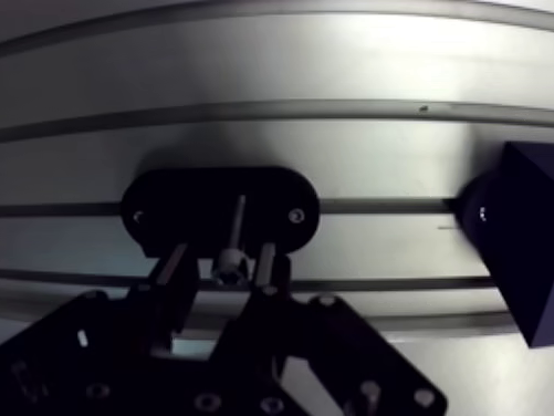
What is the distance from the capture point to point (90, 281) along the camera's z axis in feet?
0.839

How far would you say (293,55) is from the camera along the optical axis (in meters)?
0.182

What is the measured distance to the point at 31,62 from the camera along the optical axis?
0.628 ft

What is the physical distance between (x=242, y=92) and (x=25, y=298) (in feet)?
0.723

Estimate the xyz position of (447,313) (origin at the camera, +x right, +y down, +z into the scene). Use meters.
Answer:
(0.104, 0.065, 0.239)

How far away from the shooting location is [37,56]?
19.0cm

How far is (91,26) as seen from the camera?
18.7cm

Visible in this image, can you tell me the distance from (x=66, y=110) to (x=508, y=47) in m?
0.223

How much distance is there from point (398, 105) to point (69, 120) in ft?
0.571

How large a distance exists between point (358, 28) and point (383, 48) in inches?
0.55

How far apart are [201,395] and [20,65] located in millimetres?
204

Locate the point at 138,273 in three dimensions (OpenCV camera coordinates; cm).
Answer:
(-8.3, 3.9, 24.2)

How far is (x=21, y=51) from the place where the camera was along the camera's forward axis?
0.190m

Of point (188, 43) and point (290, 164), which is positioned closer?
point (188, 43)

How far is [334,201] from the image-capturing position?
0.218m

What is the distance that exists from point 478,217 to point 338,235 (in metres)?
0.073

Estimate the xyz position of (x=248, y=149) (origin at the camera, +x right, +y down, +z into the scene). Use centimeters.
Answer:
(-1.4, -2.8, 20.4)

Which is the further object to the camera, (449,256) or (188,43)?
(449,256)

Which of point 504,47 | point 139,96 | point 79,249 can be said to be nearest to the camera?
point 504,47

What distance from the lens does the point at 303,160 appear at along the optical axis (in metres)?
0.204

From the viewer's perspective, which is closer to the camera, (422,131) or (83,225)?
(422,131)

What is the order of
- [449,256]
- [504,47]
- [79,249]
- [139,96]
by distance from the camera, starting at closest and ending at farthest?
[504,47] < [139,96] < [449,256] < [79,249]

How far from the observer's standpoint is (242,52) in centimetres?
18.3
